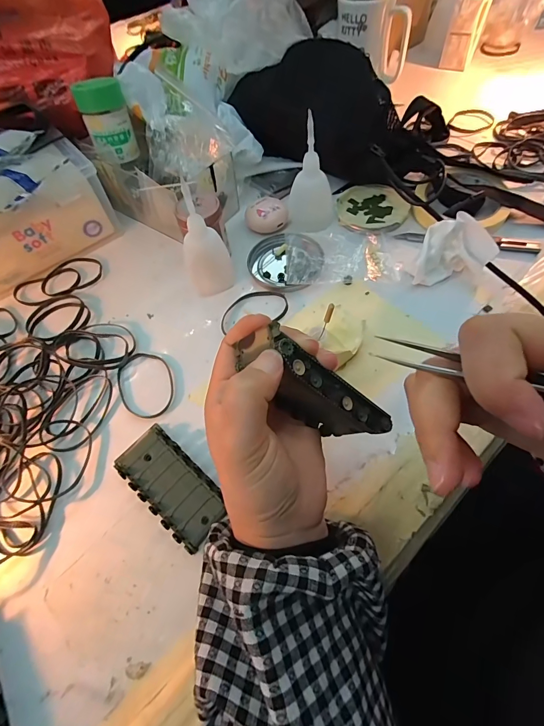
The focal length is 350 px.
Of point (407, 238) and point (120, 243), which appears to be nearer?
point (407, 238)

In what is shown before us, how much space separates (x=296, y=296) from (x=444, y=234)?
149 millimetres

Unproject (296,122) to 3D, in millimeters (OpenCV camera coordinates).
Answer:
(29, -285, 414)

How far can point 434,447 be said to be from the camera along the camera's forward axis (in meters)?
0.130

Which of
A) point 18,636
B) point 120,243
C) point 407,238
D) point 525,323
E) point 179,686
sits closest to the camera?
point 525,323

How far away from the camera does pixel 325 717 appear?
0.490ft

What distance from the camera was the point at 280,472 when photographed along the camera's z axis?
168 mm

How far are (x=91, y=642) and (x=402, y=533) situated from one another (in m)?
0.212

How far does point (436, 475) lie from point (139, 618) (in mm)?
214

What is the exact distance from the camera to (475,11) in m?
0.517

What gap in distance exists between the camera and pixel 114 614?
0.747 ft

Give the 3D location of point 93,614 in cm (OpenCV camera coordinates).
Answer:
(-11.6, 16.4, 22.9)

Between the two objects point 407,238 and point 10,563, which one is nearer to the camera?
point 10,563

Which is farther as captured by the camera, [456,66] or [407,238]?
[456,66]

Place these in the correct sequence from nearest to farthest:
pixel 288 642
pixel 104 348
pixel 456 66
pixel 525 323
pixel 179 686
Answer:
pixel 525 323 < pixel 288 642 < pixel 179 686 < pixel 104 348 < pixel 456 66

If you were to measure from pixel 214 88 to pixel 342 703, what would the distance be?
22.38 inches

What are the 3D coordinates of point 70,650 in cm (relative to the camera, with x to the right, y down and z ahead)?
(-12.7, 18.0, 22.0)

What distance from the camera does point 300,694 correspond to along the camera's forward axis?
5.83 inches

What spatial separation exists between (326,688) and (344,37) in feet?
2.245

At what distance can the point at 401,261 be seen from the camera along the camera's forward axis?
14.06 inches

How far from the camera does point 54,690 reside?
0.210 meters

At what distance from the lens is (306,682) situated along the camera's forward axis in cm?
15.3

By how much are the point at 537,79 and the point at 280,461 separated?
31.58 inches
